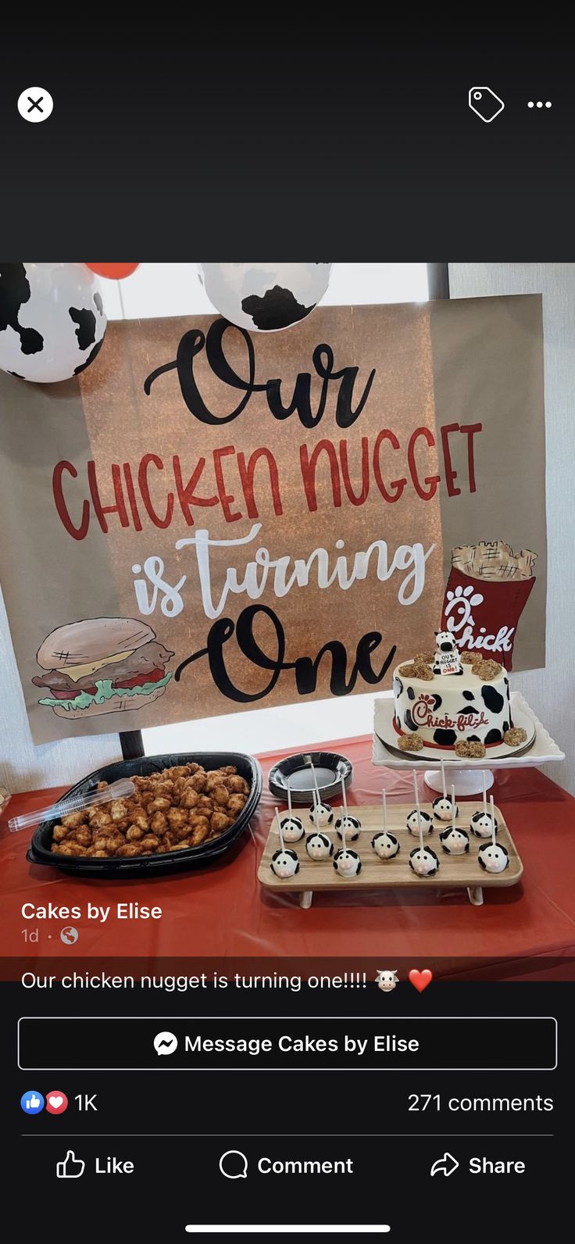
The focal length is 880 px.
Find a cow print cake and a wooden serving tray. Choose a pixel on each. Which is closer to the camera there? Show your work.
Cow print cake: pixel (449, 706), depth: about 139.0 cm
Wooden serving tray: pixel (394, 866), depth: about 124.6 cm
Depths: 124.6 < 139.0
Answer: wooden serving tray
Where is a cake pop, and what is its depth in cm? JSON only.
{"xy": [422, 852], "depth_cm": 121.9}
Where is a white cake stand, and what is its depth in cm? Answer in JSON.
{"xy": [469, 769], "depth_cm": 143.7}
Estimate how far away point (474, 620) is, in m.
1.650
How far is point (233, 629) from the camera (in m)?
1.549
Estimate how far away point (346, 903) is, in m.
1.233
